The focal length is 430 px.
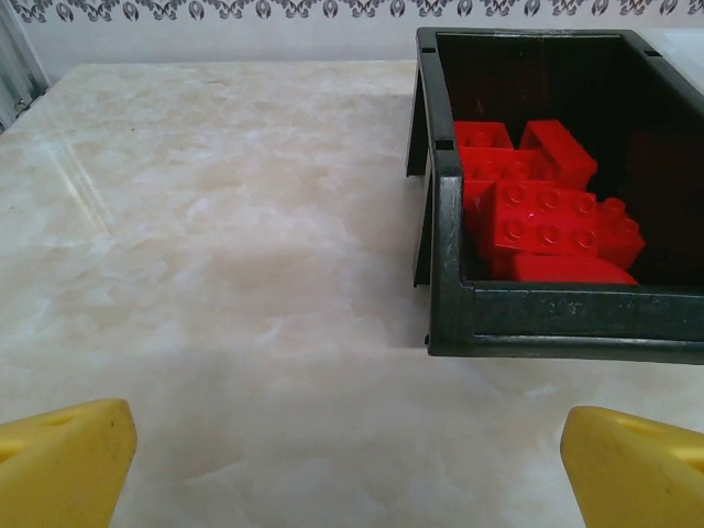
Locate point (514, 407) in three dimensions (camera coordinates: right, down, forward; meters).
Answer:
(0.068, 0.056, 0.173)

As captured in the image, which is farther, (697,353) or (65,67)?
(65,67)

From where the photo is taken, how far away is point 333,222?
9.86 inches

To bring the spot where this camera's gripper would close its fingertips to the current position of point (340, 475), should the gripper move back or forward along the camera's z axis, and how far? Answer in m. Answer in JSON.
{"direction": "forward", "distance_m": 0.063}

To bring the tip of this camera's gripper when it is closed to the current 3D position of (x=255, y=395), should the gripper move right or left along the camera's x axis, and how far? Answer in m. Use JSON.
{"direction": "left", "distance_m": 0.038}

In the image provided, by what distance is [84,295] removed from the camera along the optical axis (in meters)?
0.217

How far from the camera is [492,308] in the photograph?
0.155 m

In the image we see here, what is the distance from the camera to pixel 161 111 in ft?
1.136

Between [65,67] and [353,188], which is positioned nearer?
[353,188]

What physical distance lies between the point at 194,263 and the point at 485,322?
0.153 metres

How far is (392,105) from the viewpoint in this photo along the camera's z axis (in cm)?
34.5

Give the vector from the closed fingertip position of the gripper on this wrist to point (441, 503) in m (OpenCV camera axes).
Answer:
(0.033, 0.048, 0.056)

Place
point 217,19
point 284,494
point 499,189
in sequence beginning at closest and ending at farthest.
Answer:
point 284,494 < point 499,189 < point 217,19

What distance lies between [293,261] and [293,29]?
273mm

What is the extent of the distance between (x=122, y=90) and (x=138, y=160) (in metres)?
0.118

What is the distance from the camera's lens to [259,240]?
0.794 feet

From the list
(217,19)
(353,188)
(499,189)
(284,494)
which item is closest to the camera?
(284,494)

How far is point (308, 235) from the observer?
24.3 centimetres

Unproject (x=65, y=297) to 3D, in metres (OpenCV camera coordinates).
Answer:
(-0.140, 0.015, 0.216)

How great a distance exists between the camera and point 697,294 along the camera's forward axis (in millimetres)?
153

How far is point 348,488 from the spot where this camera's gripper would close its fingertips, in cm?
7.4

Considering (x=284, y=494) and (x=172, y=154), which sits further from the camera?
(x=172, y=154)

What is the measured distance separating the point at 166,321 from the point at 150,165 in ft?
0.458

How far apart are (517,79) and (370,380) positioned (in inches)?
7.65

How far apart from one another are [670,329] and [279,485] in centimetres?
15.1

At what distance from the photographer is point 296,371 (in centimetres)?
18.6

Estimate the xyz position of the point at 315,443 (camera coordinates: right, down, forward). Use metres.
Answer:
(-0.011, 0.067, 0.164)
